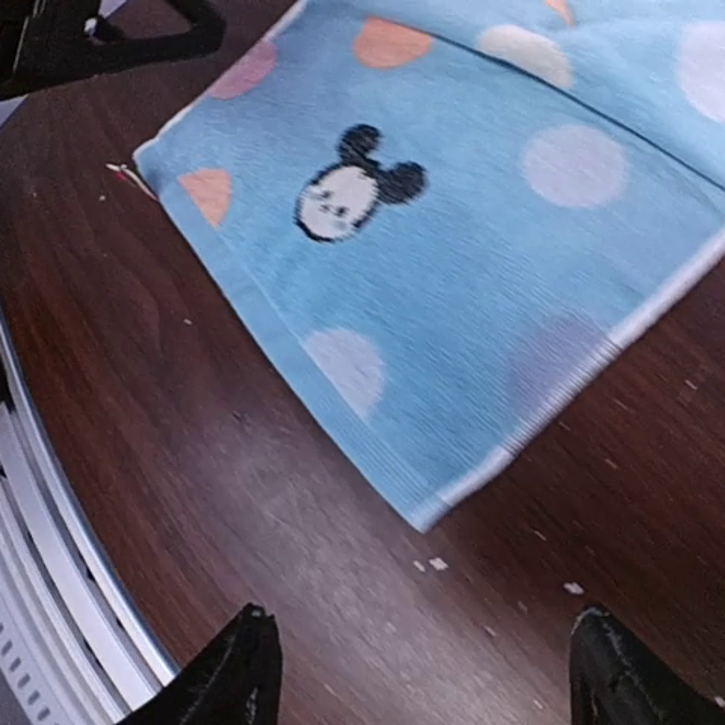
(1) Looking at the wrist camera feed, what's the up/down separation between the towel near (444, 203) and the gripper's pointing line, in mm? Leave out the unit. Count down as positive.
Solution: -64
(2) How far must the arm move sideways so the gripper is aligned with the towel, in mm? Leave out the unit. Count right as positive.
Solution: +11
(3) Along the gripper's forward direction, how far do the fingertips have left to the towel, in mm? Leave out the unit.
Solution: 153
